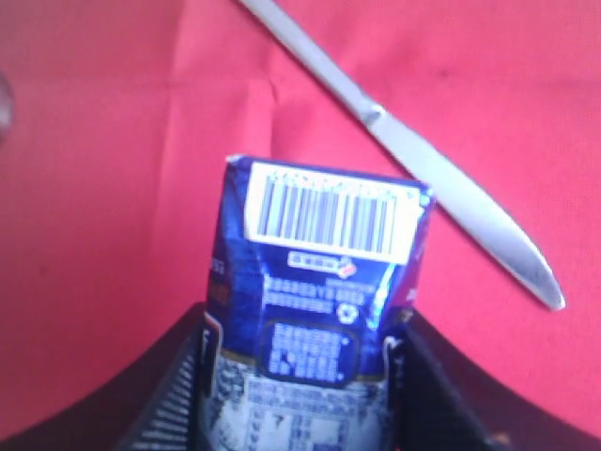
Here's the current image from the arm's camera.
what's the gap in depth from the spot at pixel 415,318 to the creased cloth seen at 95,187
Answer:
5 inches more distance.
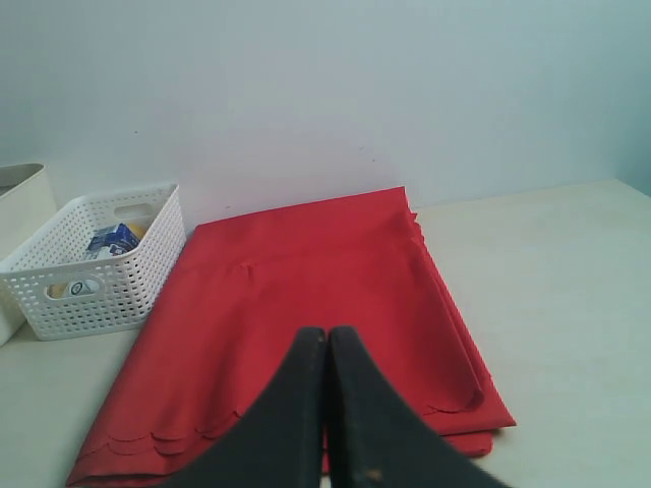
what's the gap in depth from the spot at pixel 512,341 to the spot at pixel 95,58
Answer:
6 inches more distance.
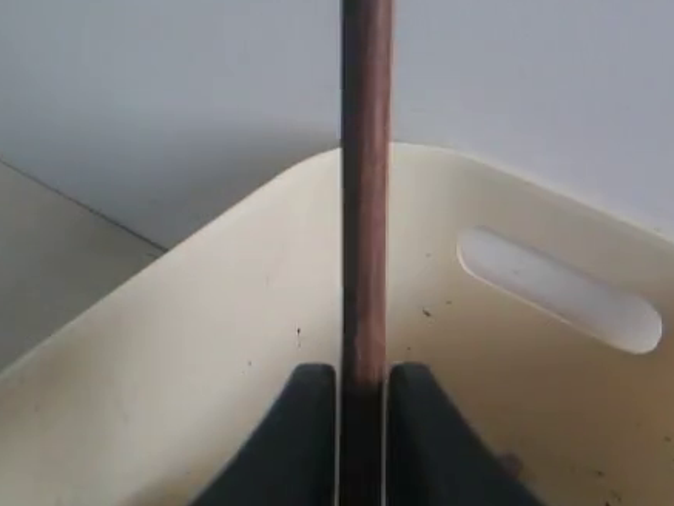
what's the gap in depth from the spot at pixel 6,397 to the spot at pixel 287,221
Answer:
3 inches more distance.
